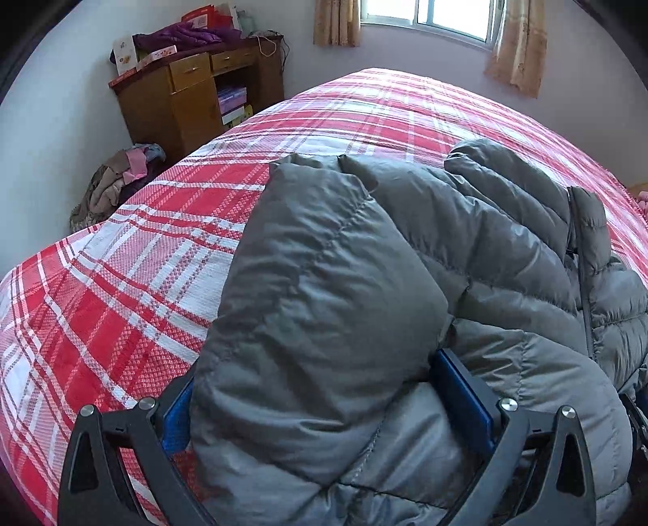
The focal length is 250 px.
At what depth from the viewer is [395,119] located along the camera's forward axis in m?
0.27

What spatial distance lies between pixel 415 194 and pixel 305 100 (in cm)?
35.6

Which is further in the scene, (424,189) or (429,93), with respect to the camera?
(429,93)

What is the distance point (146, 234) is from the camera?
0.490 ft

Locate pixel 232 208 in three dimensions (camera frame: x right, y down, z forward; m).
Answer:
(-0.064, -0.047, 0.158)

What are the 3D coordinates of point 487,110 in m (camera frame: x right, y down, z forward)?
(0.431, -0.451, 0.449)

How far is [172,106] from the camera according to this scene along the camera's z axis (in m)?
0.79

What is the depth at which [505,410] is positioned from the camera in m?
0.06

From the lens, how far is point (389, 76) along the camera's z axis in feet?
1.92

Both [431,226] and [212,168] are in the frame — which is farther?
[212,168]

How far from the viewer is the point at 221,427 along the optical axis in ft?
0.20

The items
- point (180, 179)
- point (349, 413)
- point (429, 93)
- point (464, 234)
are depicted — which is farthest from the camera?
point (429, 93)

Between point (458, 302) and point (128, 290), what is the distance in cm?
18.1

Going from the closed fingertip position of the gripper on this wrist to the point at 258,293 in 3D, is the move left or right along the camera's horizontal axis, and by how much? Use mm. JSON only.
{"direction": "left", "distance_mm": 20}

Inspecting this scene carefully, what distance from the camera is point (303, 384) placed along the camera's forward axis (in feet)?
0.22

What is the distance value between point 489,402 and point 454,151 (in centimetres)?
17.6

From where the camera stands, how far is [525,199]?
12.0 centimetres

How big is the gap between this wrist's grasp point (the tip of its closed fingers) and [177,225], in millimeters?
129

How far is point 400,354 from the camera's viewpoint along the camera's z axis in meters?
0.07

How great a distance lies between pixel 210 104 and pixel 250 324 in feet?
4.76

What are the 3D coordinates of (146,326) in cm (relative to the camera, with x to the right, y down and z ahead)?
(-9.5, 2.6, 10.5)

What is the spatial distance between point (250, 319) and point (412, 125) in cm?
31.1

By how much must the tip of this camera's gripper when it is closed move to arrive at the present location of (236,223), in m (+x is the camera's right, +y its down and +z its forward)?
(-0.056, -0.069, 0.018)

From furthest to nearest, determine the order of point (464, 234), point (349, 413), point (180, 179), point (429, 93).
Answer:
point (429, 93)
point (180, 179)
point (464, 234)
point (349, 413)

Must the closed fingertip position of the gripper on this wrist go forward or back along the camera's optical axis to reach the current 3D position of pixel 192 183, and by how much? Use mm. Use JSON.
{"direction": "forward", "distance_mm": 57}

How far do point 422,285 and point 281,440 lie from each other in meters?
0.07

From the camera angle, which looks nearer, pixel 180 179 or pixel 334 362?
pixel 334 362
